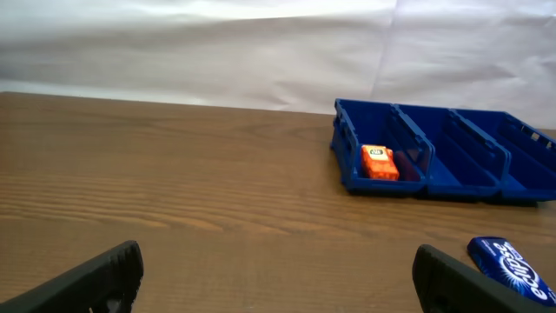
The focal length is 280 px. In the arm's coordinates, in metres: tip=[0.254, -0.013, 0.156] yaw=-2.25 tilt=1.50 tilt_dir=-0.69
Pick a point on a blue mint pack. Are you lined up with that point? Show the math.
Blue mint pack: at (500, 262)
Going straight down, the gripper lands: below the picture
Error right in the picture ≈ 0.233 m
Error up in the picture ≈ 0.133 m
Picture right, in the arm's axes = (cos(yaw), sin(yaw)) = (cos(-2.25), sin(-2.25)) = (-0.628, -0.778)
Picture up, in the arm's axes = (-sin(yaw), cos(yaw)) = (0.778, -0.628)
Move = error right × picture right + error up × picture up = 0.233 × (-0.628, -0.778) + 0.133 × (0.778, -0.628) = (-0.043, -0.265) m
Goal = tip + move = (0.254, -0.013) + (-0.043, -0.265) = (0.211, -0.278) m
Length of the move = √((-0.043)² + (-0.265)²) = 0.268 m
Lined up (within 0.02 m)? 0.268 ≥ 0.02, so no
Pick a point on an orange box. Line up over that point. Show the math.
Orange box: at (377, 156)
Going straight down, the gripper lands: below the picture
Error right in the picture ≈ 0.140 m
Error up in the picture ≈ 0.279 m
Picture right, in the arm's axes = (cos(yaw), sin(yaw)) = (cos(-2.25), sin(-2.25)) = (-0.628, -0.778)
Picture up, in the arm's axes = (-sin(yaw), cos(yaw)) = (0.778, -0.628)
Move = error right × picture right + error up × picture up = 0.140 × (-0.628, -0.778) + 0.279 × (0.778, -0.628) = (0.129, -0.284) m
Goal = tip + move = (0.254, -0.013) + (0.129, -0.284) = (0.383, -0.297) m
Length of the move = √(0.129² + (-0.284)²) = 0.312 m
Lined up before moving (within 0.02 m)? 0.312 ≥ 0.02, so no
